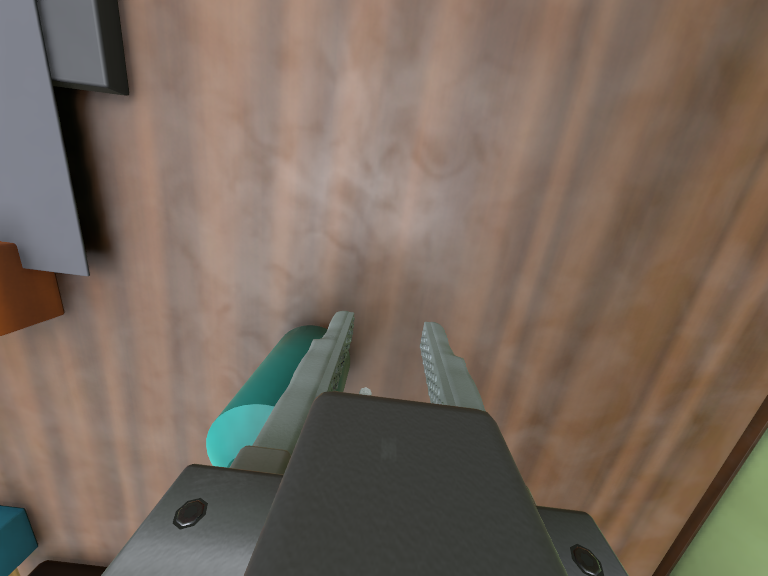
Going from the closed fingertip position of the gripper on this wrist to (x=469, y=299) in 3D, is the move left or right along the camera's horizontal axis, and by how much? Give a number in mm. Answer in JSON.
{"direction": "right", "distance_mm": 62}

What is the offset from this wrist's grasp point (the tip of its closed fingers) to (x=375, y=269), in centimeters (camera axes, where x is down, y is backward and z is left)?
(-3.8, -3.8, 0.8)

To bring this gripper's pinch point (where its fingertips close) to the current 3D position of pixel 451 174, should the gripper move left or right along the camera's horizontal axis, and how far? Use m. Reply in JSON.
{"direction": "right", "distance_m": 0.042}

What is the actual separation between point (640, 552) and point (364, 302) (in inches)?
15.16

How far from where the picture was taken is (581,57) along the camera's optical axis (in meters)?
0.164

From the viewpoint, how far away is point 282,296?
21.3 cm

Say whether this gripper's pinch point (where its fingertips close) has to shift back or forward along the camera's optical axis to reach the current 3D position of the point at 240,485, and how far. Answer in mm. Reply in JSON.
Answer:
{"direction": "back", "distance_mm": 115}

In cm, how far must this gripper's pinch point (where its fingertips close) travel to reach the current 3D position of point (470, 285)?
7.8

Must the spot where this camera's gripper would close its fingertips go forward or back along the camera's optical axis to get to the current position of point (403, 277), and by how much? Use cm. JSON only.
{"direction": "forward", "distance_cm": 3.9}

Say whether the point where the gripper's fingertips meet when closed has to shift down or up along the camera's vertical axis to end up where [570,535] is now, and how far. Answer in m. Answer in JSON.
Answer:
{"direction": "down", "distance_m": 0.020}

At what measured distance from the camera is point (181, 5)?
162 millimetres

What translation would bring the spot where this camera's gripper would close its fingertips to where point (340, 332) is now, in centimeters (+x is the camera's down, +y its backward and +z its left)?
(-0.3, 2.9, 2.4)

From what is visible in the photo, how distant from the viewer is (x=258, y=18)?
16.3 centimetres

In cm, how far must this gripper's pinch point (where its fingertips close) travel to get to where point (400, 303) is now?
4.8

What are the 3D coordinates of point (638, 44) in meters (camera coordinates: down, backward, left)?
(-0.140, -0.161, -0.147)

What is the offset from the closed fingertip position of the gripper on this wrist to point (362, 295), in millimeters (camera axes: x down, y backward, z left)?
(-19, -44, 19)

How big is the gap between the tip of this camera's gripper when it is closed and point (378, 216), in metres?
0.079

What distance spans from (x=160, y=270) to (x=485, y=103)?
0.255 metres

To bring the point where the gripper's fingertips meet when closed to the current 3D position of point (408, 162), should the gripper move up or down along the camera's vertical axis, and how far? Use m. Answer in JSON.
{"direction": "up", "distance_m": 0.107}

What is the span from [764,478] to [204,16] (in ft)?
6.294
